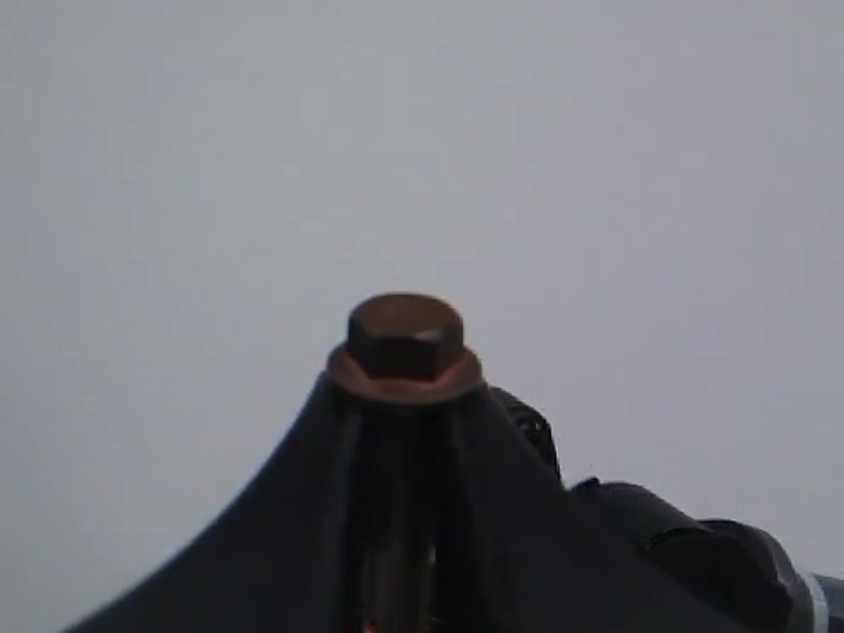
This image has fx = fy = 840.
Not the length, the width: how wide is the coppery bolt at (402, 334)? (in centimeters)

Maybe 1.5 cm.

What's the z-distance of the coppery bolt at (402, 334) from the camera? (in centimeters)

Approximately 10.6 cm.

